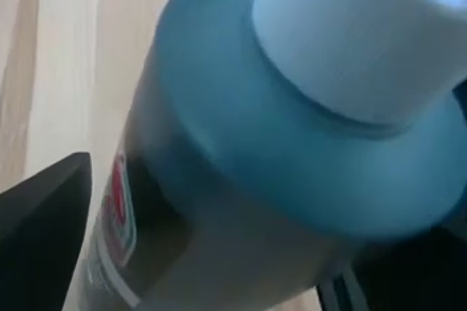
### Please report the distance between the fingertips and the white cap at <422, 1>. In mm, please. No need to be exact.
Approx. 74 mm.

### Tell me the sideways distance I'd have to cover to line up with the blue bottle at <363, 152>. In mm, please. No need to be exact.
Right: 14 mm.

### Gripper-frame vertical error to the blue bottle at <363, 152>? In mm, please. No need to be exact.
Up: 30 mm.

